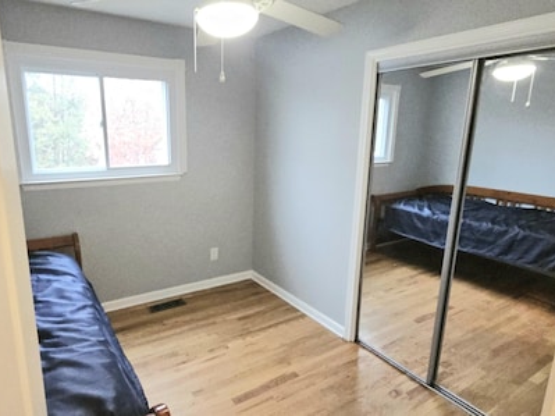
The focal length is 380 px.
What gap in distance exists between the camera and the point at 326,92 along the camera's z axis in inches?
104

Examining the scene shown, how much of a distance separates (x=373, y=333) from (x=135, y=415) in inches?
72.9

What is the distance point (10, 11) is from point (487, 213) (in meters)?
3.08

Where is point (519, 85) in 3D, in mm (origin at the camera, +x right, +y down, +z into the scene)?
(1132, -576, 1852)

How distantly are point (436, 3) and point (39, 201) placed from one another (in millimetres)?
2762

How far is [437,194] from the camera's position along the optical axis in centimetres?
223

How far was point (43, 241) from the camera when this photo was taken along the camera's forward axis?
2.59 m

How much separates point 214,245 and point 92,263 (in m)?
1.06

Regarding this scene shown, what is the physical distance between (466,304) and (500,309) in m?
0.24

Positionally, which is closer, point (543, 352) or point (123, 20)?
point (543, 352)

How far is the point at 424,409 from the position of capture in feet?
6.96

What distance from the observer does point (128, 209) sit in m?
2.94

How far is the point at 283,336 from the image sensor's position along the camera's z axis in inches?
109

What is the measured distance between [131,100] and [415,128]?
2.07 metres

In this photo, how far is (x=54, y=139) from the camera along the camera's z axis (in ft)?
8.53

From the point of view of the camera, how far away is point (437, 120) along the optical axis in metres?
2.17

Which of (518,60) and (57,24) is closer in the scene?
(518,60)

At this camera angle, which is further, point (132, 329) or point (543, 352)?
point (132, 329)

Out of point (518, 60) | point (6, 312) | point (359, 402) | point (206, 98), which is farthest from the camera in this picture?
point (206, 98)

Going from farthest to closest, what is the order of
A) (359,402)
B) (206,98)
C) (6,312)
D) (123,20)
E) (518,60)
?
(206,98), (123,20), (359,402), (518,60), (6,312)

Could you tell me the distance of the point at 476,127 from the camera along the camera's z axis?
77.3 inches

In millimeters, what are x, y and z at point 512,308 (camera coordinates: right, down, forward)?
(1377, 590, 2317)

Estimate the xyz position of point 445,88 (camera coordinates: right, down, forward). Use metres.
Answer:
(0.90, -0.64, 2.08)
